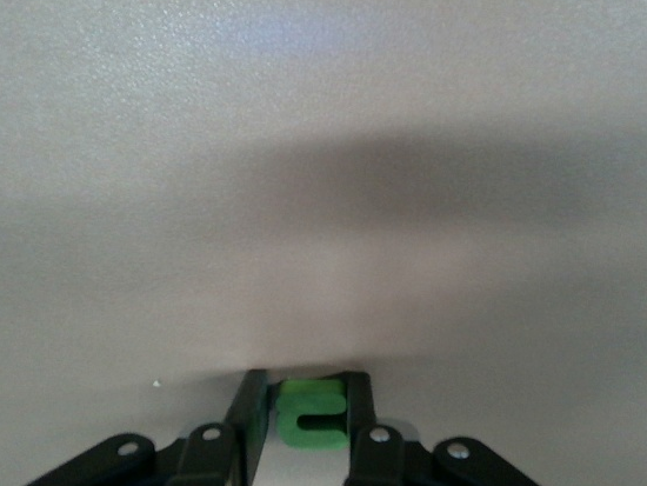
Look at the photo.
Estimate the distance between the camera and pixel <88, 240>. [cm]
The depth is 14.9 centimetres.
Find how much deeper pixel <17, 324> is than pixel <273, 95> in this image. [cm]
Looks like 2.5 centimetres.
Estimate the camera's range to pixel <41, 339>. [cm]
That's 16.0 centimetres.
How far away does pixel <132, 332> sit from the point where this was shot (cm)?
Maybe 15.7 centimetres.
I'm checking: pixel <467, 55> further than 6.2 centimetres from the camera?
Yep.
depth from camera for pixel <222, 198>
[cm]
The depth is 14.3 centimetres.
Let me check the distance from pixel <222, 198> to pixel <132, 332>. [cm]
Somewhere around 5.8 centimetres.
